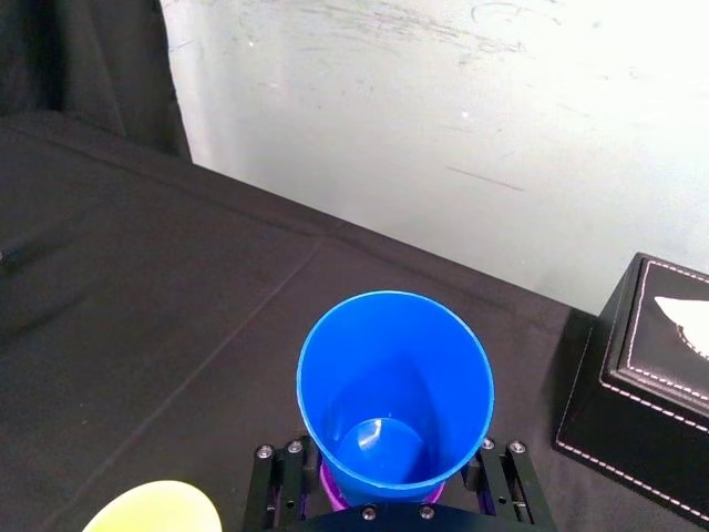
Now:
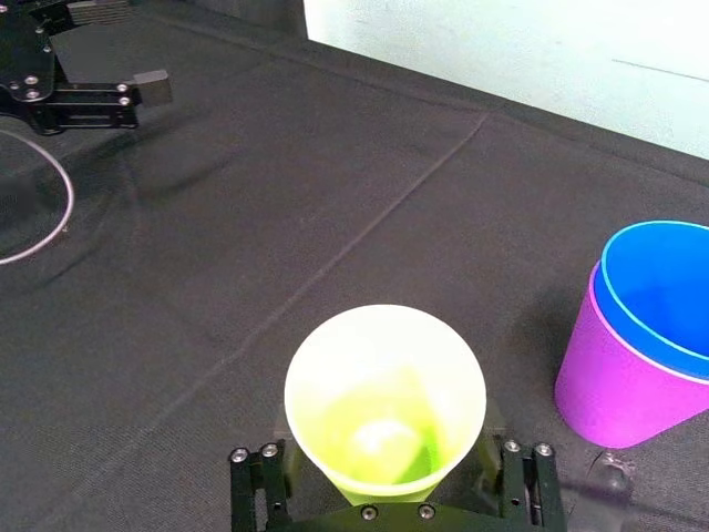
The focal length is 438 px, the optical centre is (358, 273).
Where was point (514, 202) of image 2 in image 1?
hidden
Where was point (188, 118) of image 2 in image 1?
[48, 248]
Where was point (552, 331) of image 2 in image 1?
hidden
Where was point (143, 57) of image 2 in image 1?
[8, 177]
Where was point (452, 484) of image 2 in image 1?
out of view
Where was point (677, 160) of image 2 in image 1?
[468, 278]
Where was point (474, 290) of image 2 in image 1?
[287, 420]
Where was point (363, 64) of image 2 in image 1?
[224, 185]
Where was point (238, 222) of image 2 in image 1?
[84, 364]
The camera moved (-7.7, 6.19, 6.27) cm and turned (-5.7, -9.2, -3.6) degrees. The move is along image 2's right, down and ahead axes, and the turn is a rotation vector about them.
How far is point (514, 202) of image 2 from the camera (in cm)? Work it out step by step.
In image 1: hidden, so can't triangulate
Estimated depth ≈ 31.9 cm
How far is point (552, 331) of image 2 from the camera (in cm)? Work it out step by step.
In image 1: hidden, so can't triangulate
Estimated depth ≈ 24.6 cm
